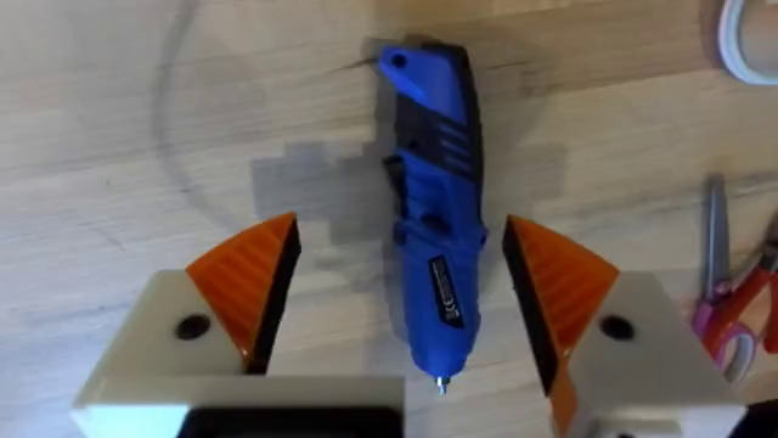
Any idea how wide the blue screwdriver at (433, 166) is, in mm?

46 millimetres

